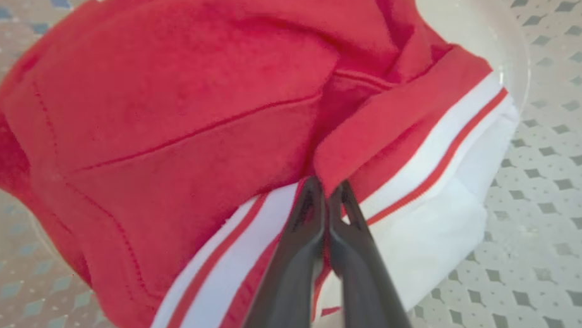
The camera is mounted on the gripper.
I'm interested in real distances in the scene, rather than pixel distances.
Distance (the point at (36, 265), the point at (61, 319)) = 3 cm.
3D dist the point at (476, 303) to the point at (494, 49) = 12 cm.
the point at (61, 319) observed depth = 14 cm.
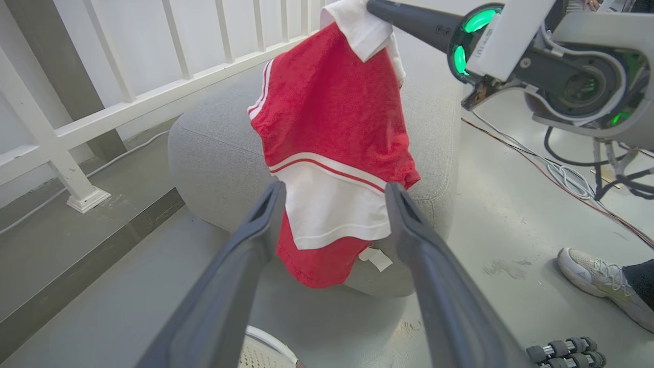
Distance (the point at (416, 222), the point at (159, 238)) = 72 cm.
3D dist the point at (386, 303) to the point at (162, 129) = 90 cm.
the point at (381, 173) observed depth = 24 cm.
